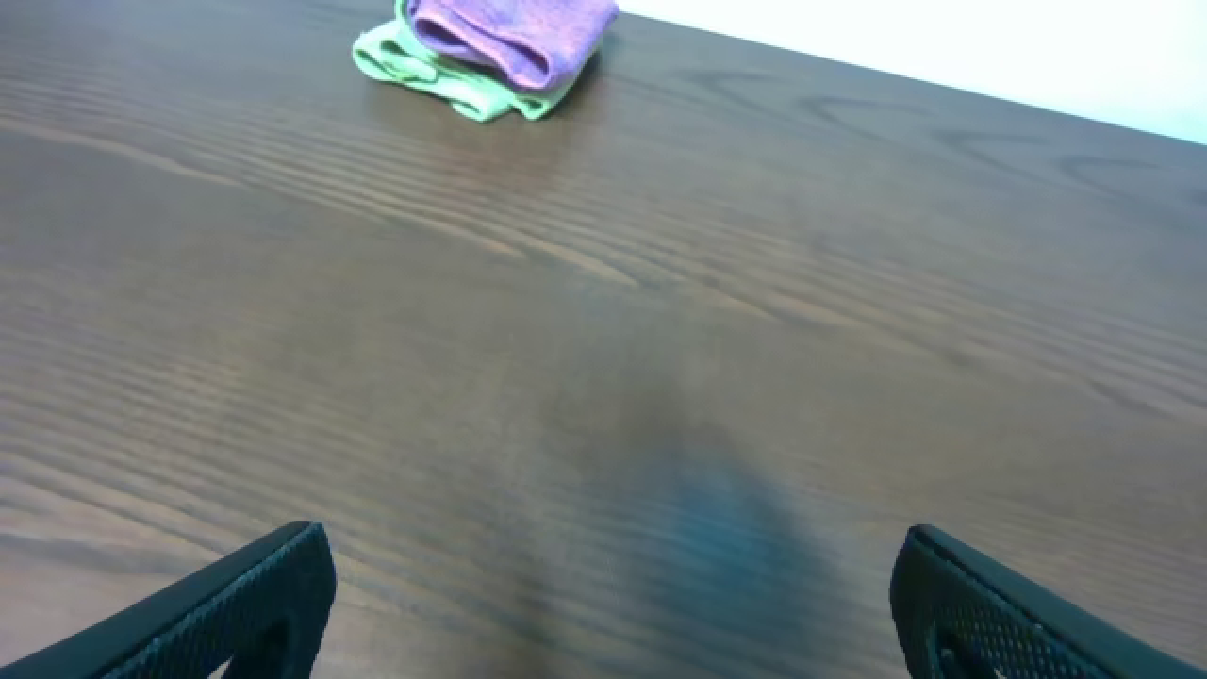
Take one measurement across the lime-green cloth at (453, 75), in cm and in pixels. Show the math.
Physical size ≈ 13.8 cm
Edge pixels: (357, 40), (550, 110)
Apparent size = √((550 − 357)² + (110 − 40)²) = 205 px
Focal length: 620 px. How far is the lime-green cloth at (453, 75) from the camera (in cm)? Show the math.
Depth = focal length × physical size / apparent size = 620 × 13.8 / 205 = 41.7 cm
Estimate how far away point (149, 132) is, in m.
0.348
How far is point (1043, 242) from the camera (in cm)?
39.8
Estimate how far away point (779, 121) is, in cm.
45.6
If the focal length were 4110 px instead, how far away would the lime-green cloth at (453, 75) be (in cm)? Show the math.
Depth = focal length × physical size / apparent size = 4110 × 13.8 / 205 = 276.7 cm
